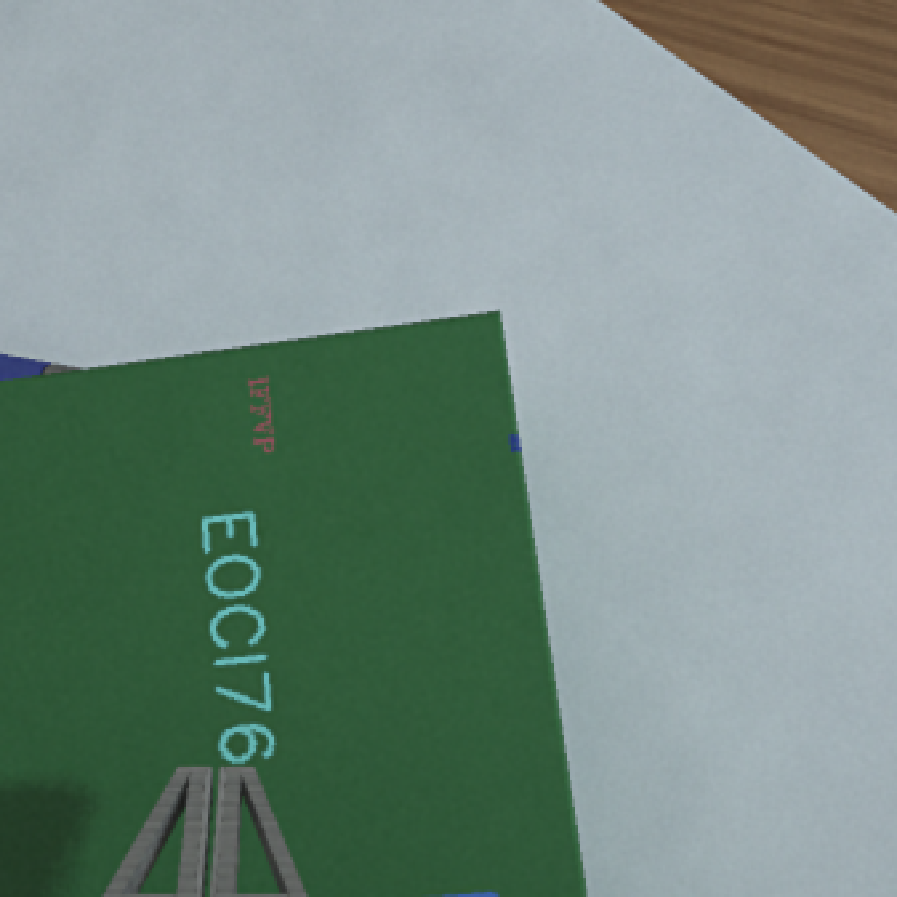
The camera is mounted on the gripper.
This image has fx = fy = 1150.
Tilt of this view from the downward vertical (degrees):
11
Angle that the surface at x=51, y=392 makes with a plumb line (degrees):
89
